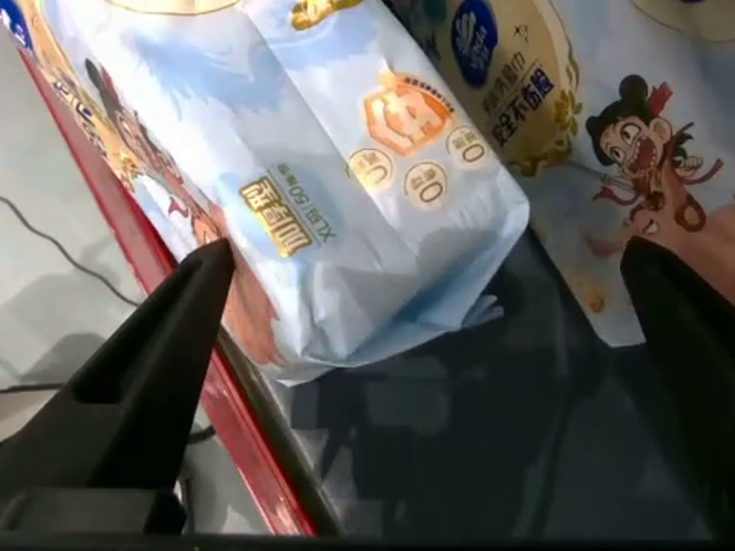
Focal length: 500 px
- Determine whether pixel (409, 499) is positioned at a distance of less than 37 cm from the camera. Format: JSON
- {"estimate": true}
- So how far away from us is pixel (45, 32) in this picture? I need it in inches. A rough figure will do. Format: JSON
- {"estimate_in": 6}
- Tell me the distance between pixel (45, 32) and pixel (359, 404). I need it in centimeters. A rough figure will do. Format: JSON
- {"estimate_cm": 16}
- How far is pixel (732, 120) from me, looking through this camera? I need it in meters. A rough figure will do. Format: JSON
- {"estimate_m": 0.13}
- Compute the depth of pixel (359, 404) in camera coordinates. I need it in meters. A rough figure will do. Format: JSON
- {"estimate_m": 0.20}
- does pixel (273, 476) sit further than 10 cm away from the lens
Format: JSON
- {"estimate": true}
